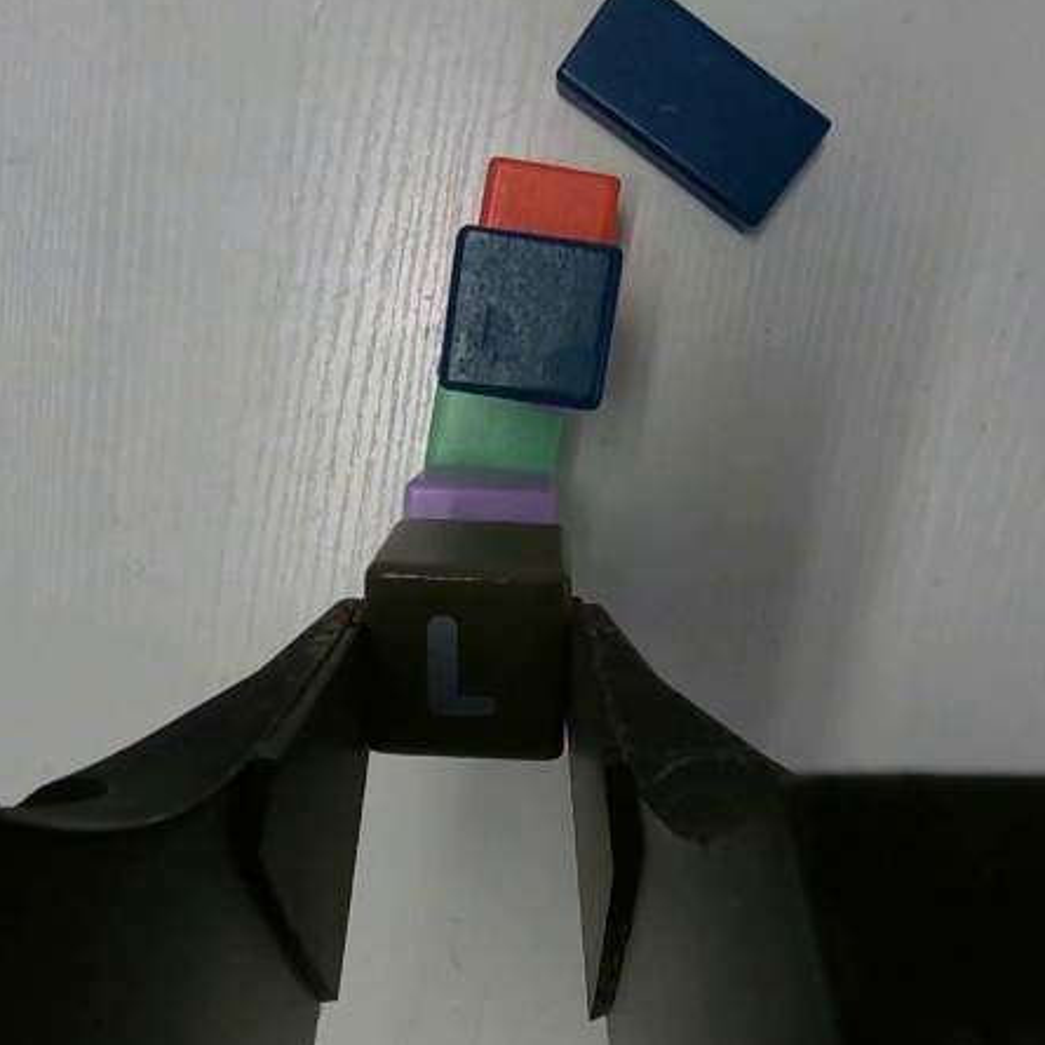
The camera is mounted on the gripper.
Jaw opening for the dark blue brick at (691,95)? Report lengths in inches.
The dark blue brick at (691,95): about 1.3 in.
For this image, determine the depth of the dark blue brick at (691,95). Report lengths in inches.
Approximately 8.4 in.
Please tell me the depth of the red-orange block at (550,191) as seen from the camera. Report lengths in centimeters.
Roughly 20.4 cm from the viewpoint.
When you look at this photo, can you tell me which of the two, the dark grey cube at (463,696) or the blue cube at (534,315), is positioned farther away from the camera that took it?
It's the blue cube.
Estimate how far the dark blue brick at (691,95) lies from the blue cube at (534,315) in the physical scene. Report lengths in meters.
My estimate is 0.088 m.
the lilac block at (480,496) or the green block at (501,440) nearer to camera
Going with the lilac block.
